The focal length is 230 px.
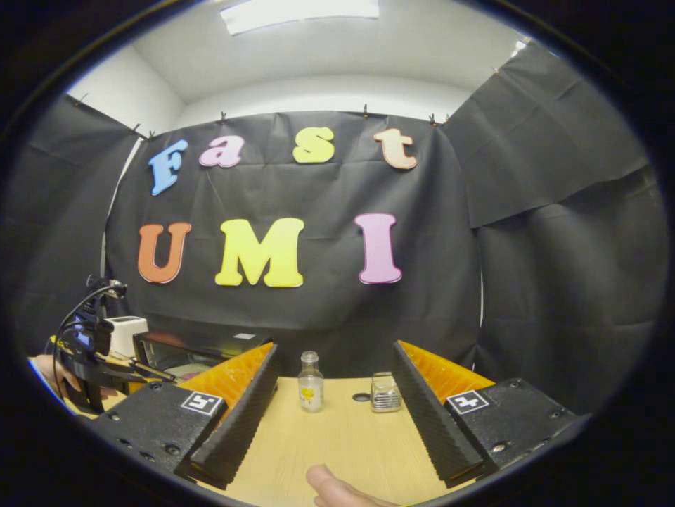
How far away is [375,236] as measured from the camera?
0.851m

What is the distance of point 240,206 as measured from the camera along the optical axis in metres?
0.862

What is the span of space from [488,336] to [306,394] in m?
0.713

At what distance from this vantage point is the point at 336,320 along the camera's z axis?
30.72 inches

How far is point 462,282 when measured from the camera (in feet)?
2.633

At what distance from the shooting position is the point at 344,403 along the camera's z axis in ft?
1.525

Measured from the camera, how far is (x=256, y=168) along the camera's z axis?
0.903m

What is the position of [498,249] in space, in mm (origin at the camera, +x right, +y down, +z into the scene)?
(610, -20, 697)

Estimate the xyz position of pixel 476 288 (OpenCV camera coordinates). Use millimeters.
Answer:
(576, 159, 796)

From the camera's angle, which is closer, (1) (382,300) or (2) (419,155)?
(1) (382,300)

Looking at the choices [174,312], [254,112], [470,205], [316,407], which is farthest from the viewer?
[254,112]

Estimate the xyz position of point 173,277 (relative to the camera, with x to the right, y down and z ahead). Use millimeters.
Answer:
(-681, 111, 751)

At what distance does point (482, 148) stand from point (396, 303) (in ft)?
2.787

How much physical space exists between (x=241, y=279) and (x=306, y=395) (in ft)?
1.782

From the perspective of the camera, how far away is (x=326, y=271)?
820 millimetres

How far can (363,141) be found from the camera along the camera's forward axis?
0.958 metres

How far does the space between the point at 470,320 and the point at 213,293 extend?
1.034m

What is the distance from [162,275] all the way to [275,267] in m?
0.521

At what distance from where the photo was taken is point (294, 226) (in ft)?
2.806

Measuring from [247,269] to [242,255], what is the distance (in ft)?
0.218

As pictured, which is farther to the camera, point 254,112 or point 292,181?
point 254,112

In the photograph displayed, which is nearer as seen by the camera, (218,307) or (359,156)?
(218,307)

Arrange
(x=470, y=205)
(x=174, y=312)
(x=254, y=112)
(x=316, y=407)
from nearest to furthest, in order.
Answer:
(x=316, y=407) → (x=174, y=312) → (x=470, y=205) → (x=254, y=112)
